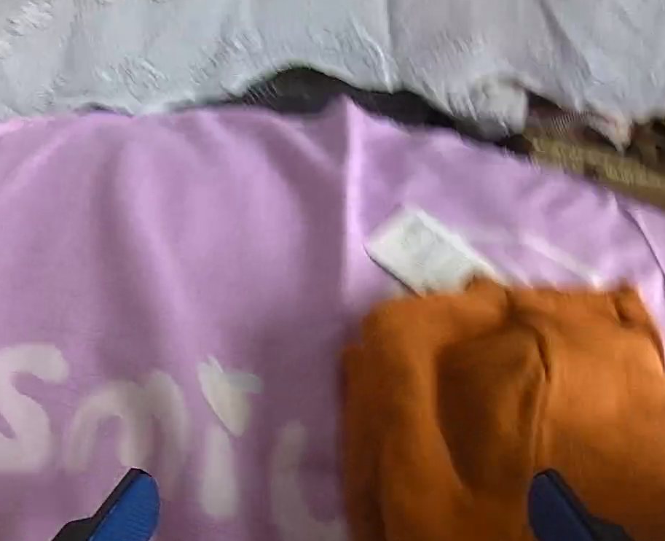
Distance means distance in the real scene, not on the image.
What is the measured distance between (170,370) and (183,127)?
0.796 ft

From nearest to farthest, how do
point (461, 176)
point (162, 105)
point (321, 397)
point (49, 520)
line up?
point (49, 520)
point (321, 397)
point (461, 176)
point (162, 105)

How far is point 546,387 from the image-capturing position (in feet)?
0.415

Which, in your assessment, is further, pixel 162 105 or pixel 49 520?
pixel 162 105

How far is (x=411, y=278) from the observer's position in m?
0.255

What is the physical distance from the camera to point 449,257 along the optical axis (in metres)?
0.262

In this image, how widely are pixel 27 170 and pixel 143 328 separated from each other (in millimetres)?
207

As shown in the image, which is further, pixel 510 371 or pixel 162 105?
pixel 162 105

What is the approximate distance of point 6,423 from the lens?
14.5 centimetres

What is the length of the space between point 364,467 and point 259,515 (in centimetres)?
4.3

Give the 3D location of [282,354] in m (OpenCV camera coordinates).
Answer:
(-0.024, 0.039, 0.206)

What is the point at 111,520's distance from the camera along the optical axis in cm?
7.4

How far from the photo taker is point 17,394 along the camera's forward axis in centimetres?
15.6

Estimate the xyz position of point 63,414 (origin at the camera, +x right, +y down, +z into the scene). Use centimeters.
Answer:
(-11.2, 5.4, 15.4)

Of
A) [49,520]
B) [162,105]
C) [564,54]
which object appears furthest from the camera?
[162,105]

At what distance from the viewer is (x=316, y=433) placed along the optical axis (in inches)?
6.96

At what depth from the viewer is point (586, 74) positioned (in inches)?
15.23

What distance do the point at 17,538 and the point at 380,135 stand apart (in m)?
0.355

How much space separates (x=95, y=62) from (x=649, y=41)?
0.584m

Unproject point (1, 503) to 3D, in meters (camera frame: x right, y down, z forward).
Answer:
(-0.129, 0.081, 0.119)

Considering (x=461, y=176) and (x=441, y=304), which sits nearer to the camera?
(x=441, y=304)

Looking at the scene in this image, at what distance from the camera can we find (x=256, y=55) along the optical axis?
423mm

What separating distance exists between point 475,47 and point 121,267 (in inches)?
15.21
